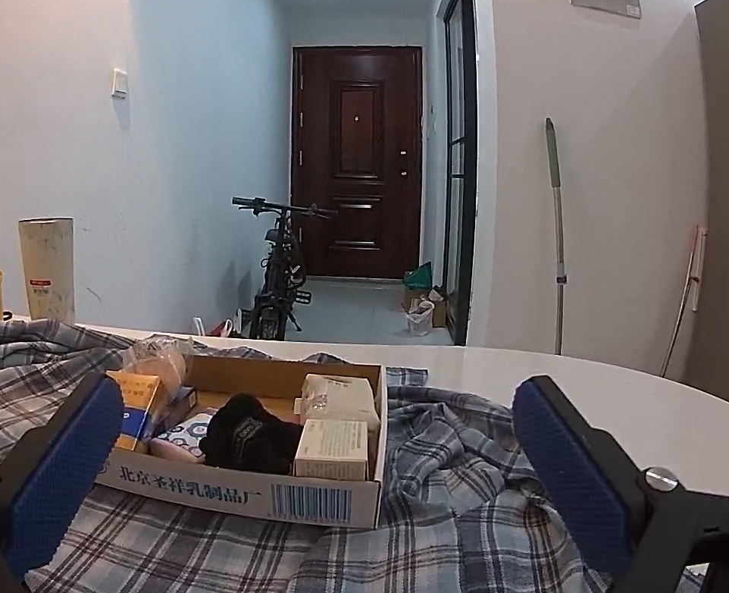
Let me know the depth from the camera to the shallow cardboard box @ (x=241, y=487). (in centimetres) 27
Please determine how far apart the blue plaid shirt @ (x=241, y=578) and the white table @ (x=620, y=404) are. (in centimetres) 42
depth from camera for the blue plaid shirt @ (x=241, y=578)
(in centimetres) 23
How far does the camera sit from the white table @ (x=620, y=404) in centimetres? 45
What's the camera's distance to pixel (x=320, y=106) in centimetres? 407
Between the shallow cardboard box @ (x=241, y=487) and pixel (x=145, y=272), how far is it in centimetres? 158
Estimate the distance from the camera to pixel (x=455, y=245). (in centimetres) 297
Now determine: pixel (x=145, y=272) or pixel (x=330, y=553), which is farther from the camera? pixel (x=145, y=272)
